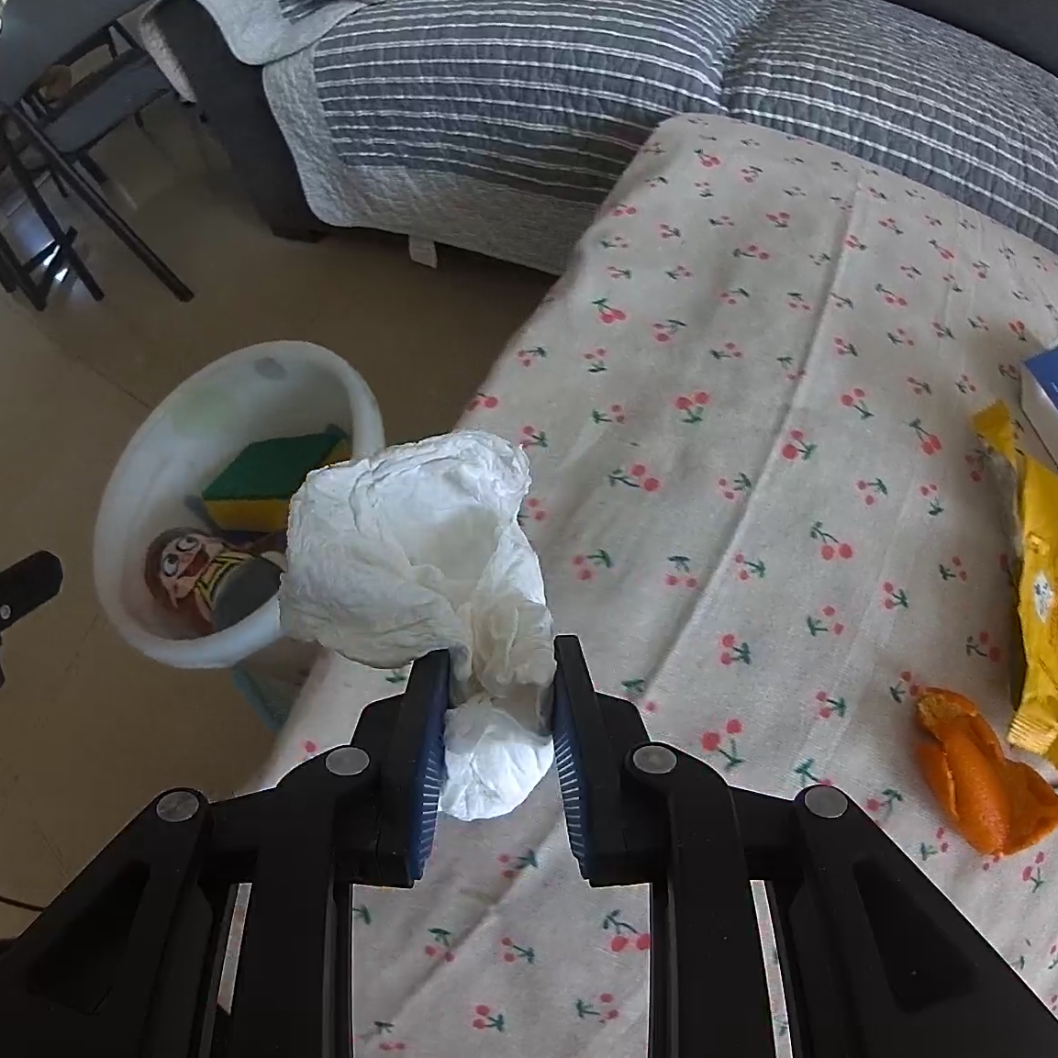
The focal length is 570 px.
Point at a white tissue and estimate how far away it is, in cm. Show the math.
Location: (412, 559)
Endpoints: (325, 646), (548, 612)
Span in the image = √((548 - 325)² + (646 - 612)²) = 226 px
Real span ≈ 4.9 cm
Distance from the camera = focal length × real span / span in the image = 570 × 4.9 / 226 = 12.4 cm
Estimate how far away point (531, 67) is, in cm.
37.8
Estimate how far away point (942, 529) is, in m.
0.174
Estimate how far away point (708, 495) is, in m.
0.199
